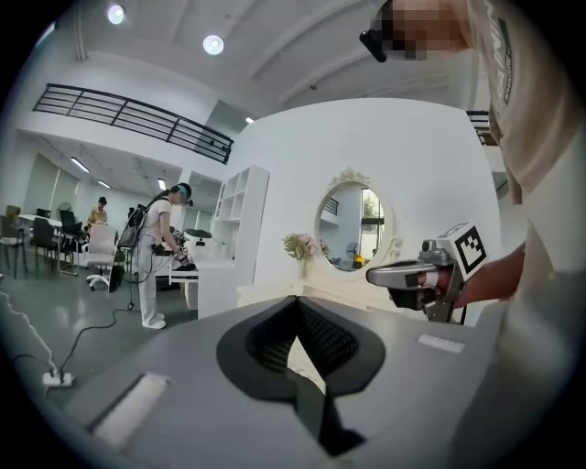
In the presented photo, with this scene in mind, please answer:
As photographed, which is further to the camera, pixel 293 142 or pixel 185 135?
pixel 185 135

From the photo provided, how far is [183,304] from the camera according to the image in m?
1.53

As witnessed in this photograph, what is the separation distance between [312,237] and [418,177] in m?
0.77

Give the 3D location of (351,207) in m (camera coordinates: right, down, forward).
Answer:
(0.369, -0.153, 0.866)

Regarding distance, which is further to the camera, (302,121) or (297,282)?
(302,121)

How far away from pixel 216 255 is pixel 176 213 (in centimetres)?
152.1

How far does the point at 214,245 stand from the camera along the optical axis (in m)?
1.90

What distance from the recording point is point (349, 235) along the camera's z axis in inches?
33.62

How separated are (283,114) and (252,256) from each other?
2.06 meters

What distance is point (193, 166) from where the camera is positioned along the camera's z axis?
8.309 feet

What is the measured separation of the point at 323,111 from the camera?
1.17 meters

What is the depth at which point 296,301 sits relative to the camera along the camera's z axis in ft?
0.32

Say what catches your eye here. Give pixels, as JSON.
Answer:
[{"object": "mirror", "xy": [352, 225]}]

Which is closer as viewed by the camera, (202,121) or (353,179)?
(353,179)

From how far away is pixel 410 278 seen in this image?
16.1 centimetres

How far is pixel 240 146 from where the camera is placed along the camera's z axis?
8.647 feet

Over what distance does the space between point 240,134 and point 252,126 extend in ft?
2.23

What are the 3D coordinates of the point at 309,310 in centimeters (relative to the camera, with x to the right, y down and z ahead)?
(0.9, 5.3, 8.5)
